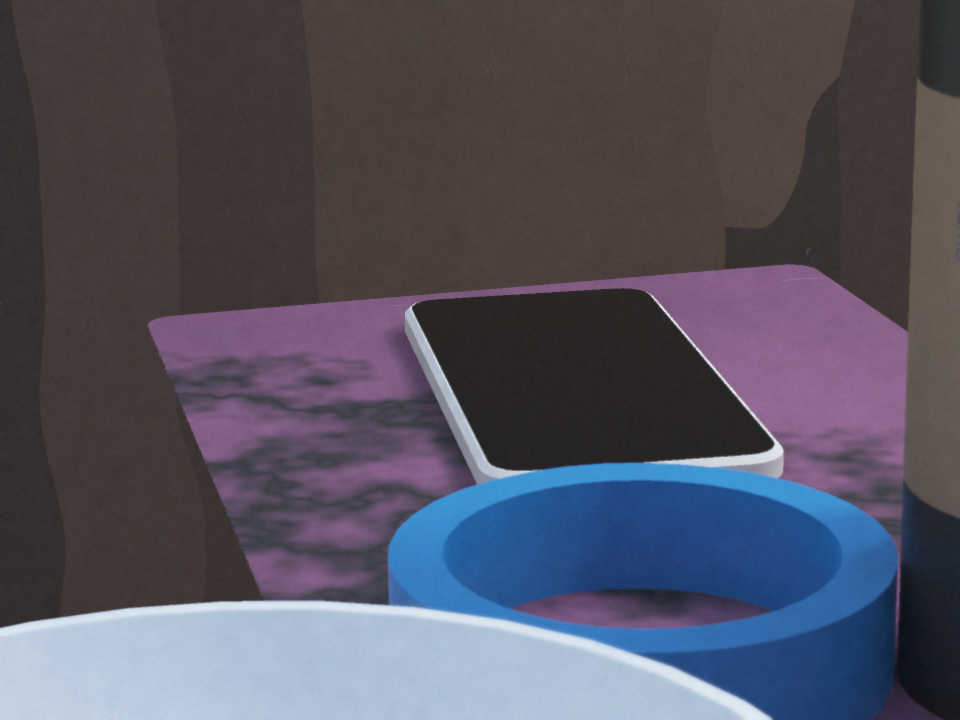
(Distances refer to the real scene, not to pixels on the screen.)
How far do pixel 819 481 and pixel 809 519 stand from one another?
0.088m

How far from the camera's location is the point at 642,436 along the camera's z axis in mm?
583

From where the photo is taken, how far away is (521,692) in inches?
14.60

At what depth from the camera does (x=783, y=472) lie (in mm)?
582

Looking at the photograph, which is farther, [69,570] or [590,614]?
[69,570]

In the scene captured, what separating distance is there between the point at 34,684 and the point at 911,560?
169 millimetres

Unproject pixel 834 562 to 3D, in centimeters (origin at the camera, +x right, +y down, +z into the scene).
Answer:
(6.8, 3.9, 47.9)

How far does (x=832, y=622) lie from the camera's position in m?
0.438

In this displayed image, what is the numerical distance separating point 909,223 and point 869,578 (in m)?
0.432

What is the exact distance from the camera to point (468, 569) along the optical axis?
1.620ft

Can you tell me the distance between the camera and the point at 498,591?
1.654ft

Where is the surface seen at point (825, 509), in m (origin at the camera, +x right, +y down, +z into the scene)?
(0.068, 0.030, 0.491)

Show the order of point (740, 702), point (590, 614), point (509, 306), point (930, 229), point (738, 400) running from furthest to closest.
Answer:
point (509, 306) → point (738, 400) → point (590, 614) → point (930, 229) → point (740, 702)

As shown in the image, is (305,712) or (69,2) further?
(69,2)

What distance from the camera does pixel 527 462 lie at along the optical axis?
0.567 meters

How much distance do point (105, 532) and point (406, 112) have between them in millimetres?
177

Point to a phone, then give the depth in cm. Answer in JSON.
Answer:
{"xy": [580, 385], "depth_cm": 62.1}

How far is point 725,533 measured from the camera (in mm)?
507
